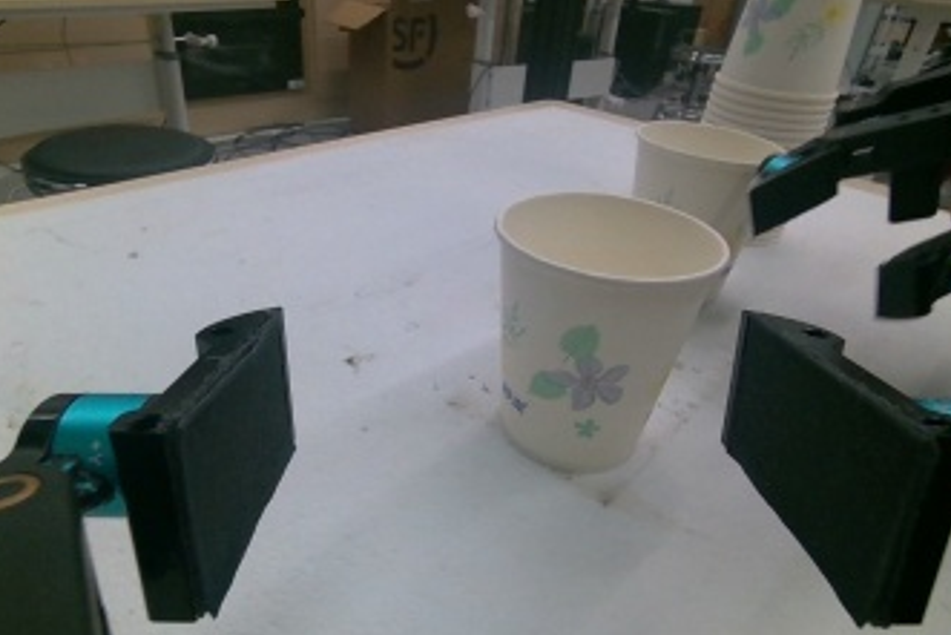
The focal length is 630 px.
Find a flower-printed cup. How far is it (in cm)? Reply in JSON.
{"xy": [607, 328], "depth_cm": 18.5}
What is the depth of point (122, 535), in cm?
18.6
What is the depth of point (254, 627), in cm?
16.5
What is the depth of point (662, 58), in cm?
323.9
